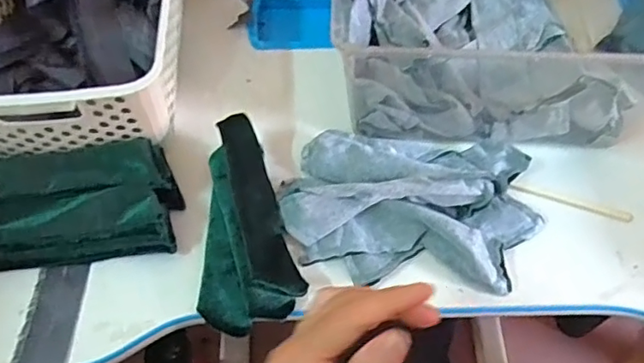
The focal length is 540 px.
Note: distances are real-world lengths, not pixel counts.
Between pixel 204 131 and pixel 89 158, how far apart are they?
11.2 centimetres

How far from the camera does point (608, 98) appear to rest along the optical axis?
45.2 centimetres

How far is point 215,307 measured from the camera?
0.42 meters

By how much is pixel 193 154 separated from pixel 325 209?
15.6 centimetres

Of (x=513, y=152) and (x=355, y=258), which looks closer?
(x=355, y=258)

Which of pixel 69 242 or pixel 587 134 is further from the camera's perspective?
pixel 587 134

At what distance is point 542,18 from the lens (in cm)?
59.9

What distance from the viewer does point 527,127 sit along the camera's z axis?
0.50 meters

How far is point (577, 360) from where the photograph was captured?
1.00m

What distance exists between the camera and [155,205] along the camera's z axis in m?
0.45

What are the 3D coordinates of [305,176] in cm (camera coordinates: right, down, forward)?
(-1.6, -0.4, 50.5)

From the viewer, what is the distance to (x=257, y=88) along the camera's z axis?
0.58m

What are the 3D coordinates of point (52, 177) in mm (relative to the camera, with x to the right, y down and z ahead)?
(-231, -3, 465)

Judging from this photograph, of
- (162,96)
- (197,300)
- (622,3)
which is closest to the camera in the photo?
(197,300)

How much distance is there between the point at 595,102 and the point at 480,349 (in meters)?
0.68

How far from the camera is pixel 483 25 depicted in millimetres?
593

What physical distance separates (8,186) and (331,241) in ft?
0.92

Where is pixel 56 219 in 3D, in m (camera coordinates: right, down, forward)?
(-0.220, 0.032, 0.449)

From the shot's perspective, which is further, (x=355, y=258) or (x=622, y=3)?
(x=622, y=3)

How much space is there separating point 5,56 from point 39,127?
13.3 centimetres

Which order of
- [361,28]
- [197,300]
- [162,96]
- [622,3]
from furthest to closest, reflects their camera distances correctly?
[622,3] → [361,28] → [162,96] → [197,300]

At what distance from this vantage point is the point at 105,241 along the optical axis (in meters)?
0.45

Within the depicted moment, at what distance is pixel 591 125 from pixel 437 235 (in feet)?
0.58
